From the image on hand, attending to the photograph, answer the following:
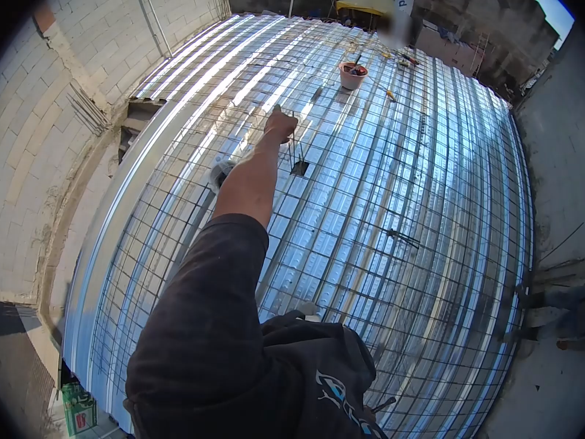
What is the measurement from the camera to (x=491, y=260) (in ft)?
4.124

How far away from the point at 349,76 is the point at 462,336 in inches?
90.37

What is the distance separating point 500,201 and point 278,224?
2001mm

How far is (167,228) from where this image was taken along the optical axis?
1.479 meters

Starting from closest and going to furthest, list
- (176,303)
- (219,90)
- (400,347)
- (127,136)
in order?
(176,303) → (400,347) → (219,90) → (127,136)

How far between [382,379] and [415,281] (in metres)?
0.683

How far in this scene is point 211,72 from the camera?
2013 millimetres

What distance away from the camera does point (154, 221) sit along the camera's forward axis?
1481 mm

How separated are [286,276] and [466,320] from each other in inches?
54.36

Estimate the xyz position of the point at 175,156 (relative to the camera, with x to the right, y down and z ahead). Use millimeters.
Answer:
(-991, -544, 1664)

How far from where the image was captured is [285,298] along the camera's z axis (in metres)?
1.301

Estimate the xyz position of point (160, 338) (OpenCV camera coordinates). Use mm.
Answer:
(-89, 78, 116)

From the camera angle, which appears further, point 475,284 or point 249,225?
point 475,284

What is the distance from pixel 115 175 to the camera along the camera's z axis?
65.82 inches

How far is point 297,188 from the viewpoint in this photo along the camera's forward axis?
1536 mm

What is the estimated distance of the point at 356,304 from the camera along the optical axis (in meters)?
1.253

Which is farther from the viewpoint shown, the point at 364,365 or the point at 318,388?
the point at 364,365

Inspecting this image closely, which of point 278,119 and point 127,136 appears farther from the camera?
point 127,136

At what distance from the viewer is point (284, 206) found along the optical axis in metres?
1.483

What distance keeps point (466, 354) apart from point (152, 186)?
2.820 meters

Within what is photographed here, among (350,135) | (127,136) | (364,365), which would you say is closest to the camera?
(364,365)

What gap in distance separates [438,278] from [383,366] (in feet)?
2.329

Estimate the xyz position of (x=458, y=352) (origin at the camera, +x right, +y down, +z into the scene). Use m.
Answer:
(1.195, 0.943, 1.067)
